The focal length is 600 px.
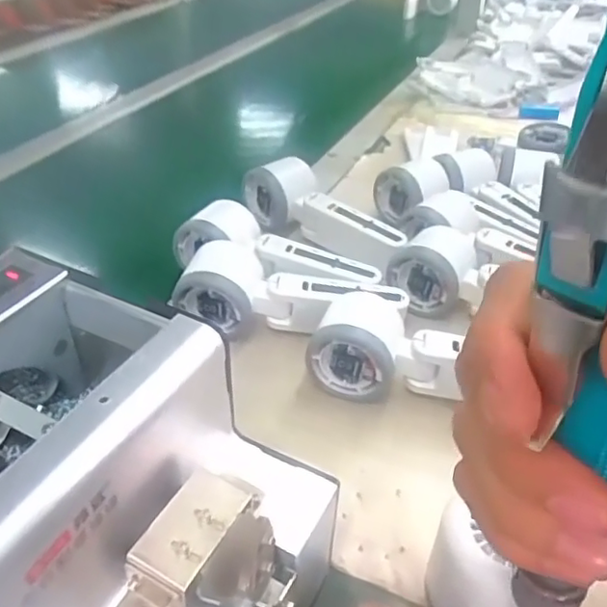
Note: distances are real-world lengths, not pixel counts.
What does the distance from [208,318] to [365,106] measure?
134.2 cm

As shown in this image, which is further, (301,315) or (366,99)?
(366,99)

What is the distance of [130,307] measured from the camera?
25.7cm

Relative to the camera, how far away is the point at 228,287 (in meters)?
0.418

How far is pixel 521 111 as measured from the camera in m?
0.799

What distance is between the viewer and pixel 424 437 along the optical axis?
0.381m

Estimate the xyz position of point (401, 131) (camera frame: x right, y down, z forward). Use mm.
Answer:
(122, -215, 746)

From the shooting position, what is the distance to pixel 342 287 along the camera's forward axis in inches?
17.20

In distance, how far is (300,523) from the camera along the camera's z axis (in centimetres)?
25.7

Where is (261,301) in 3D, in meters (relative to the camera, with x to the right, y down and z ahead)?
(-0.031, -0.002, 0.436)

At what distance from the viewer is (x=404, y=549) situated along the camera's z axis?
32.3cm

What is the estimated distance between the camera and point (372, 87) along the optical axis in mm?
1593

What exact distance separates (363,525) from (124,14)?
1.337 meters

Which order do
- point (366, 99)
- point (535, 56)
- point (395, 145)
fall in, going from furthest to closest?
point (366, 99)
point (535, 56)
point (395, 145)

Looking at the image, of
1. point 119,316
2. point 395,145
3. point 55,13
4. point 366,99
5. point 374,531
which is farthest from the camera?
point 366,99

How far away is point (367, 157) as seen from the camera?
2.261 ft

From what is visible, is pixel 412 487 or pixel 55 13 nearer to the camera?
pixel 412 487

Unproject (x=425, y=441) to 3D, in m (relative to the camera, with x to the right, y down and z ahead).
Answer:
(0.077, 0.088, 0.379)

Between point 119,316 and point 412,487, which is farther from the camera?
point 412,487

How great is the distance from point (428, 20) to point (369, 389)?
1.134 meters

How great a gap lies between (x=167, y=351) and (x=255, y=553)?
0.085 m

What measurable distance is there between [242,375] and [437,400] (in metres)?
0.138

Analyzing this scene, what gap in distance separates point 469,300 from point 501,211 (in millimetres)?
112
